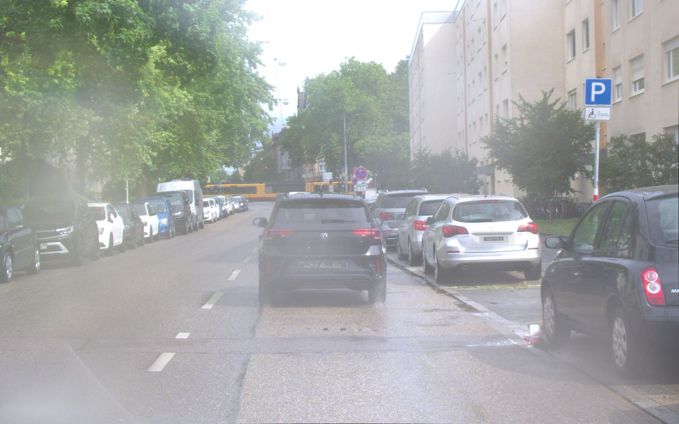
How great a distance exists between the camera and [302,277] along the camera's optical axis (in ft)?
51.6

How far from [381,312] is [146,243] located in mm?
22343

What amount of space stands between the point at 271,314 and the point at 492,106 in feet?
198

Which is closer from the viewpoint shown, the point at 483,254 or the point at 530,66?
the point at 483,254

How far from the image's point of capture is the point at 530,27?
59229mm

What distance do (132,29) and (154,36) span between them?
0.54 m

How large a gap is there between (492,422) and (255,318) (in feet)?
24.2

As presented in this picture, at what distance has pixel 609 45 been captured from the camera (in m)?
50.9

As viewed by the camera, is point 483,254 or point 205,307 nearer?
point 205,307

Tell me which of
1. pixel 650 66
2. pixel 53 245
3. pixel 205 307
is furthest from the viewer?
pixel 650 66

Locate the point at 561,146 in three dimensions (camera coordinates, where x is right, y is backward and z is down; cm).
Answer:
(825, -4471, -226)

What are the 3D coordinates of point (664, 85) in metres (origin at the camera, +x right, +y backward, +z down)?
(10.98, -40.66, -4.08)

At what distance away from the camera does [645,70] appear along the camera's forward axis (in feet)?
145

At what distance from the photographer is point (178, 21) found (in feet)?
97.6

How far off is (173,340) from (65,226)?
14.2 m

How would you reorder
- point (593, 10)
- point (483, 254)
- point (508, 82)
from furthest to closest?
1. point (508, 82)
2. point (593, 10)
3. point (483, 254)

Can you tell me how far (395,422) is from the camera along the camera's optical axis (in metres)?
8.19

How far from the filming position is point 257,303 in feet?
51.5

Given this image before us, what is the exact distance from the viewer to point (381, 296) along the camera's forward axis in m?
15.9

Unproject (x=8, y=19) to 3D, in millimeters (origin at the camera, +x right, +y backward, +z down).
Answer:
(-7531, -27736, -4269)

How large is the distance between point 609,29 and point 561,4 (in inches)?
341

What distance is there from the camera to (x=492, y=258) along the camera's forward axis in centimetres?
1977
